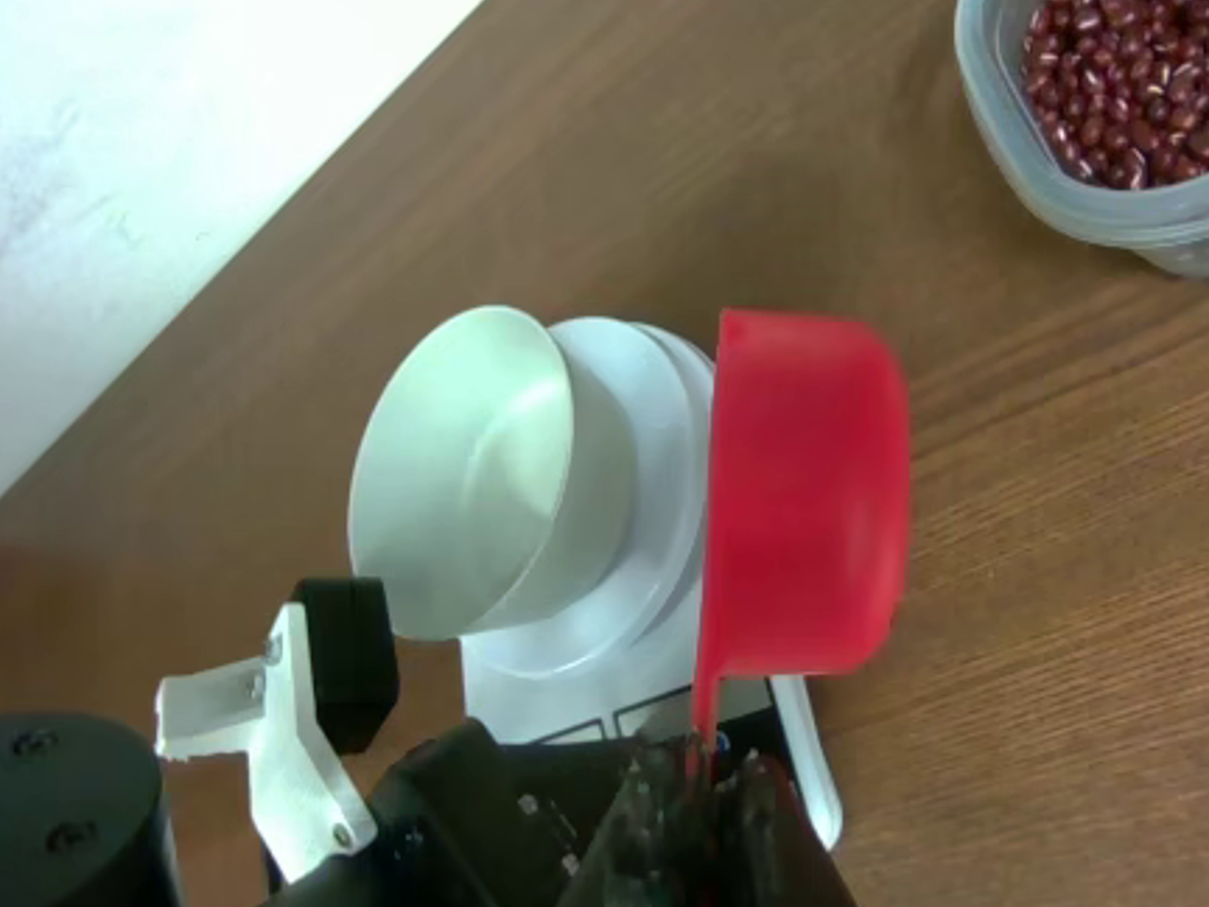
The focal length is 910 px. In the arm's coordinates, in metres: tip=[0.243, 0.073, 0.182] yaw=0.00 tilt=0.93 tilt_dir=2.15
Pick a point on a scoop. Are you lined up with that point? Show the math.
Scoop: at (807, 477)
Spot straight below the gripper: (1147, 774)
Error right in the image ≈ 0.011 m (measured in the arm's xy plane; from this camera angle, the point appears left of the landing spot)
Error up in the image ≈ 0.034 m
Image right, in the arm's axes = (cos(yaw), sin(yaw)) = (cos(0.00), sin(0.00)) = (1.000, 0.000)
Image up, in the arm's axes = (-sin(yaw), cos(yaw)) = (0.000, 1.000)
Move = error right × image right + error up × image up = 0.011 × (1.000, 0.000) + 0.034 × (0.000, 1.000) = (0.011, 0.034) m
New position = tip + move = (0.243, 0.073) + (0.011, 0.034) = (0.254, 0.107) m
Distance to move = √(0.011² + 0.034²) = 0.036 m
Lined up (within 0.02 m)? 0.036 ≥ 0.02, so no
